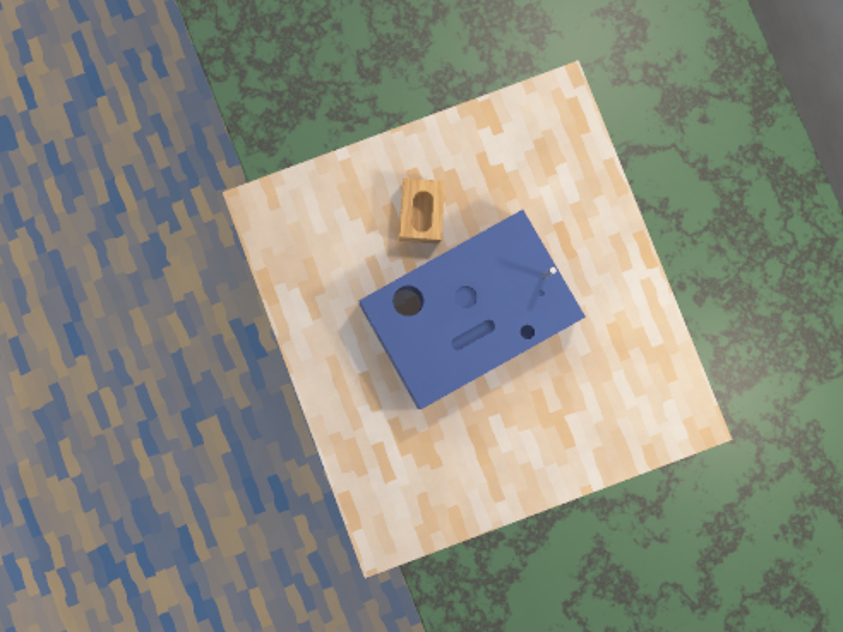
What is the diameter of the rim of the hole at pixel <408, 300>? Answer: approximately 0.03 m
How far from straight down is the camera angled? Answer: approximately 6 degrees
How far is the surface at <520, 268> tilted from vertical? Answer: approximately 90 degrees
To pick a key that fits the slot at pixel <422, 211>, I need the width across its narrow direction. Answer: approximately 0.02 m
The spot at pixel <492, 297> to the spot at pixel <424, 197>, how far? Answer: approximately 0.14 m
